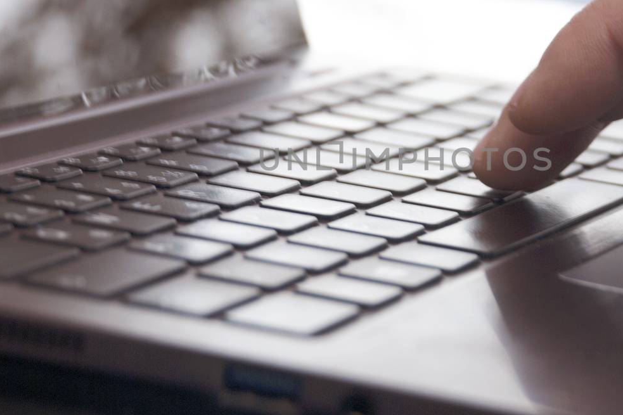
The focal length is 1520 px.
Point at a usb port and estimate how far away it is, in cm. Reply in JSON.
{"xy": [262, 382], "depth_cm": 23.2}
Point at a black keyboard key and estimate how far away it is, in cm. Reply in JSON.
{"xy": [530, 218], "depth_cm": 29.8}
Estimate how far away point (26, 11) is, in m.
0.334
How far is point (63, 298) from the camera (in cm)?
24.3
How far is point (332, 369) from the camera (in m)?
0.230
